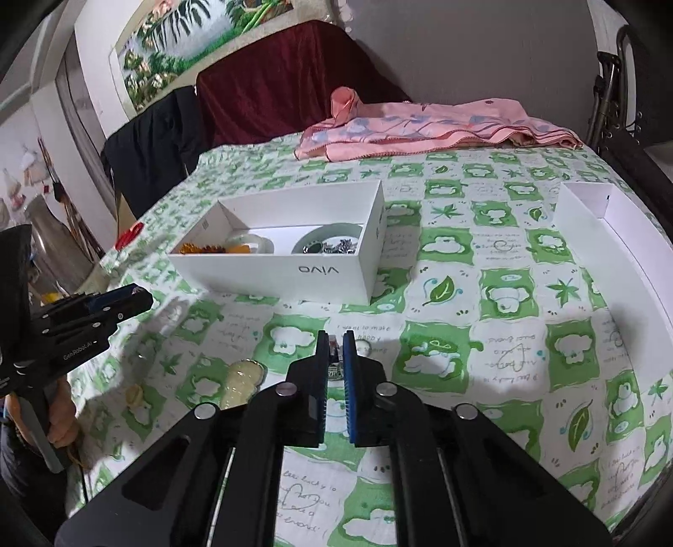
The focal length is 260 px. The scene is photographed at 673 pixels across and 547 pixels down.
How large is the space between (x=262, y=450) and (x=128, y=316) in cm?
19.0

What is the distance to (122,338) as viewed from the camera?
208 millimetres

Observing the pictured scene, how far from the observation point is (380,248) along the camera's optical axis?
198mm

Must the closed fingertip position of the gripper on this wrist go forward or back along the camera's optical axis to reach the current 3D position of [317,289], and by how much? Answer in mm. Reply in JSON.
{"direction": "forward", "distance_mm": 45}

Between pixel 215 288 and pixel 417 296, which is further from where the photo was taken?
pixel 215 288

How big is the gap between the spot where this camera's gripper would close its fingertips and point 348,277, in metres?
0.046

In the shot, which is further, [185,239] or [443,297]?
[185,239]

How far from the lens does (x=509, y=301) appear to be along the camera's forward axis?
0.141 metres

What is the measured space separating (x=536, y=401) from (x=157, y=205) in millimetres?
712

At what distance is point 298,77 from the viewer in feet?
1.491

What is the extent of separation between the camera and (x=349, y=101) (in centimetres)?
47.0

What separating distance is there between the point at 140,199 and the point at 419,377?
1.118 metres

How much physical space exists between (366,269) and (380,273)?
3.2 centimetres

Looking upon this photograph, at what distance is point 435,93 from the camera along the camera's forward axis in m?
0.548

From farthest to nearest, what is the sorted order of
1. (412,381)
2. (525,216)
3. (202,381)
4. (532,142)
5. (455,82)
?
1. (455,82)
2. (532,142)
3. (525,216)
4. (202,381)
5. (412,381)

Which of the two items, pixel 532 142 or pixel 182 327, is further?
pixel 532 142

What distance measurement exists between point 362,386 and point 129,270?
386 mm

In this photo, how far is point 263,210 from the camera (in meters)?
0.259

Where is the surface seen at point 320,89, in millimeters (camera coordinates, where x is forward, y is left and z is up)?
(465, 30, 413)

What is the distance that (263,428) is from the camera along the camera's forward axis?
0.201ft

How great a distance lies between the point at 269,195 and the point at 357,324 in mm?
158

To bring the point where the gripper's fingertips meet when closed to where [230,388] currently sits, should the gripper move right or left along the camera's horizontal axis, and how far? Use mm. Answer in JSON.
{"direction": "left", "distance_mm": 69}

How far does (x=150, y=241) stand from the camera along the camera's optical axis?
14.30 inches

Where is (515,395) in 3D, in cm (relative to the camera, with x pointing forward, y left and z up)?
(10.1, -9.6, -6.3)

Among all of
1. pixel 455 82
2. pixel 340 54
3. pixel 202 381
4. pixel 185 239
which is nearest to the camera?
pixel 202 381

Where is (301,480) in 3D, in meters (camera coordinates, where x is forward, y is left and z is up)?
(0.100, 0.017, -0.104)

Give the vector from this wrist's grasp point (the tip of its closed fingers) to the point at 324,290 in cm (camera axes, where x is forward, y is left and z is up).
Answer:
(4.5, 0.7, 2.6)
